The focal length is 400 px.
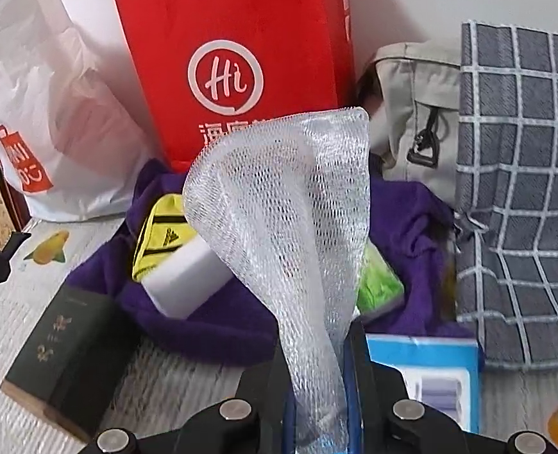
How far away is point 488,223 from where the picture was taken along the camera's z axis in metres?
0.323

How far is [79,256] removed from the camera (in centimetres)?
46.1

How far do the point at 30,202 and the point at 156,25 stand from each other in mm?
339

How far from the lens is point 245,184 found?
0.114m

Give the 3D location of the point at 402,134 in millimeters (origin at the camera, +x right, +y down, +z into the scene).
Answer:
(129, -98, 396)

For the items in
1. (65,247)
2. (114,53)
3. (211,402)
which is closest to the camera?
(211,402)

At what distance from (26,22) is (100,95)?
147 millimetres

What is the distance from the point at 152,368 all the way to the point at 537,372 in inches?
12.61

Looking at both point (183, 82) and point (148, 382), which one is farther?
point (183, 82)

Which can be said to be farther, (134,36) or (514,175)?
(134,36)

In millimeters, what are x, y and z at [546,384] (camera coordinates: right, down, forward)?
(205, 124, 238)

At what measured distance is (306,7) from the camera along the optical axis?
1.055 ft

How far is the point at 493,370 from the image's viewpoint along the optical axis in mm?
260

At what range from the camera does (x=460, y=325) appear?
27.2 centimetres

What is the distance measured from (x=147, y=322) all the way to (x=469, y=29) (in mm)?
368

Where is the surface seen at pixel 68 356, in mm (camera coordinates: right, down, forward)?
(-170, 101, 271)

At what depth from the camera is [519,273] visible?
305mm

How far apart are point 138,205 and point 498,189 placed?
1.281 ft

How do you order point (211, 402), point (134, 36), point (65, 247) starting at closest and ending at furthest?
point (211, 402)
point (134, 36)
point (65, 247)

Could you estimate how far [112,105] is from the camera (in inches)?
18.20

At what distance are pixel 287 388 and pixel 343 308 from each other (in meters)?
0.034

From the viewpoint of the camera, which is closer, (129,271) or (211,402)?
(211,402)

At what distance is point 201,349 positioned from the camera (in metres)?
0.312
